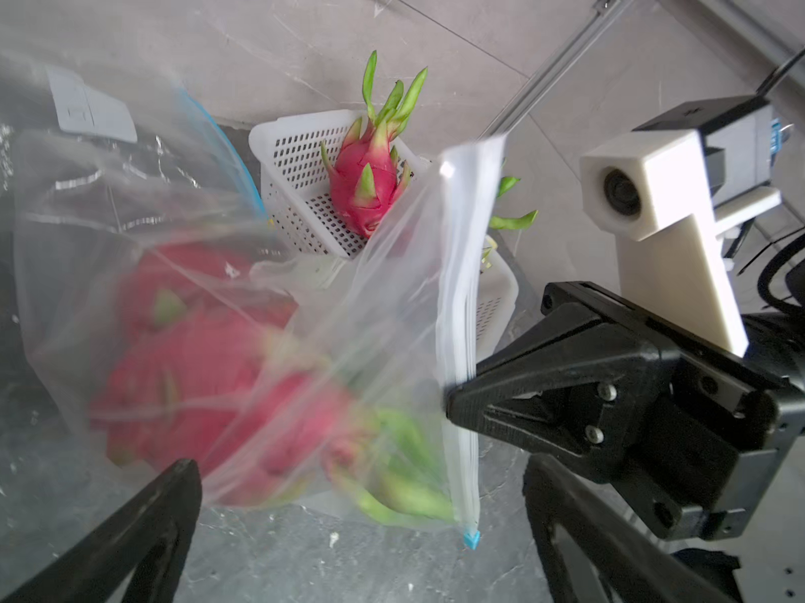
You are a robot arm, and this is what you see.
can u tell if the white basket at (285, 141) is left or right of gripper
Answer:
left
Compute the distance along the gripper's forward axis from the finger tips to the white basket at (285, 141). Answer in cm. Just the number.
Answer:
37.3
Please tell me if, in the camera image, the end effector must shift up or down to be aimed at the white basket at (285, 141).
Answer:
up
